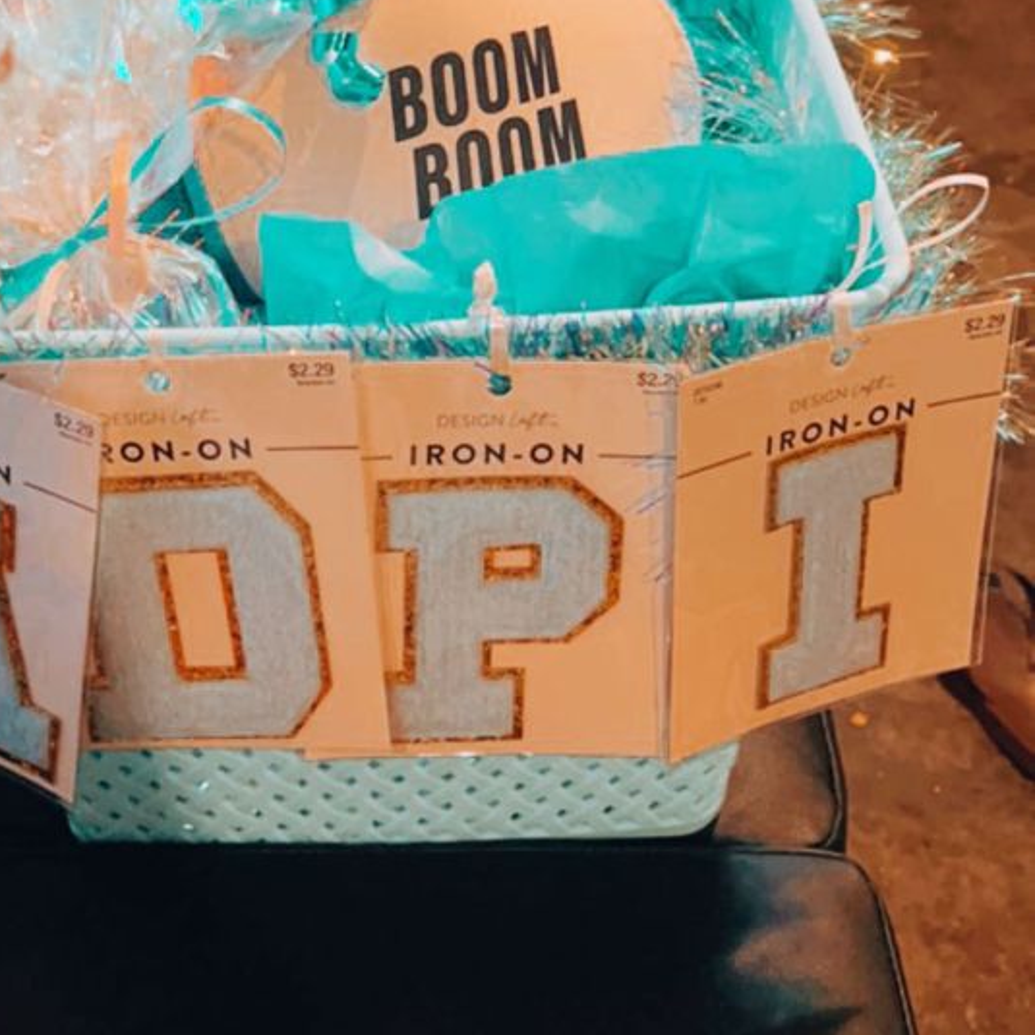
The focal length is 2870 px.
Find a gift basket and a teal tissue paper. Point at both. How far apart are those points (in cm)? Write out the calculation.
Gift basket: at (345, 167), depth ≈ 112.4 cm
Teal tissue paper: at (589, 236), depth ≈ 103.8 cm
Difference in the image plane ≈ 9.3 cm
Depth difference = 112.4 - 103.8 = 8.6 cm
Straight-line distance = √(difference in the image plane² + depth difference²) = √(9.3² + 8.6²) = 12.7 cm
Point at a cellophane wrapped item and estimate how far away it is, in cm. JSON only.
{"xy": [53, 124], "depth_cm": 108.6}
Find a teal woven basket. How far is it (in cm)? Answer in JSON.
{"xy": [391, 799], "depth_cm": 115.4}
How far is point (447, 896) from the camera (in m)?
1.206
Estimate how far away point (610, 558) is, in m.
1.040
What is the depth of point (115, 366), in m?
0.986
